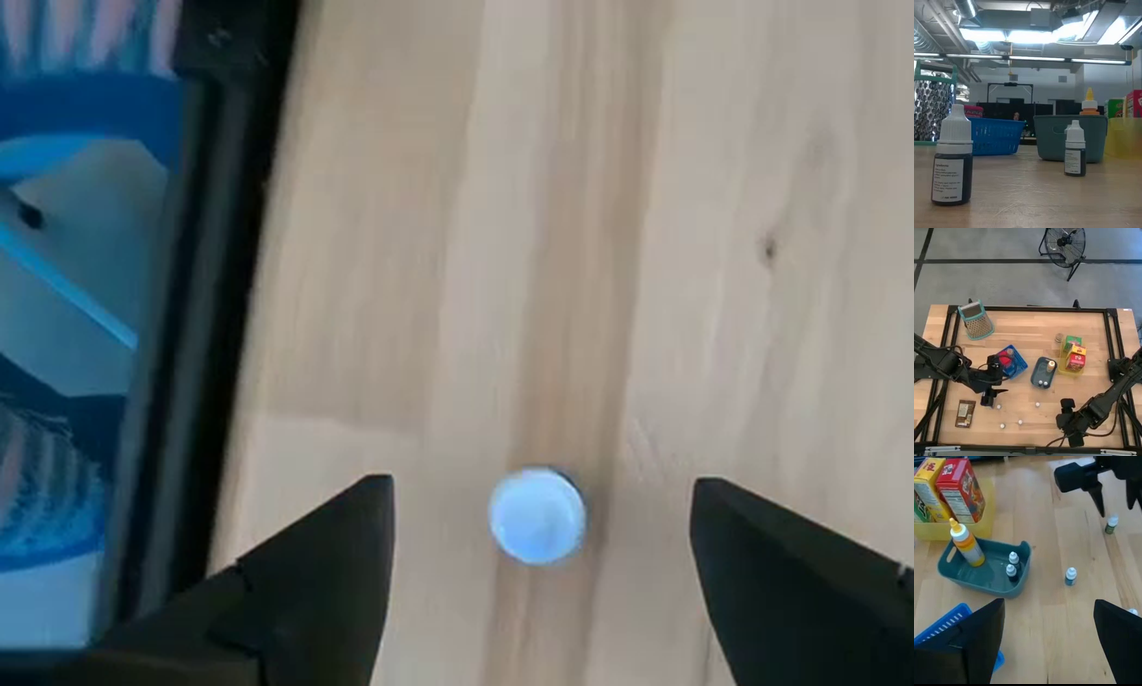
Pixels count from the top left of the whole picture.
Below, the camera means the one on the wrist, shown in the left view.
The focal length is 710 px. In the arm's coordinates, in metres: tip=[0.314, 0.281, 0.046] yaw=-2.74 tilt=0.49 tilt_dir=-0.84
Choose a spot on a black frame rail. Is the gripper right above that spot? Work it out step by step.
Black frame rail: pixel (205, 283)
Going straight down, the gripper lands at: (562, 503)
Error right in the picture ≈ -0.091 m
Error up in the picture ≈ 0.052 m
Picture right, in the arm's axes = (cos(yaw), sin(yaw)) = (cos(-2.74), sin(-2.74)) = (-0.920, -0.391)
Picture up, in the arm's axes = (-sin(yaw), cos(yaw)) = (0.391, -0.920)
Move = error right × picture right + error up × picture up = -0.091 × (-0.920, -0.391) + 0.052 × (0.391, -0.920) = (0.104, -0.012) m
Target = tip + move = (0.314, 0.281) + (0.104, -0.012) = (0.418, 0.269) m
Distance to move = √(0.104² + (-0.012)²) = 0.105 m
Lined up (within 0.02 m)? 0.105 ≥ 0.02, so no
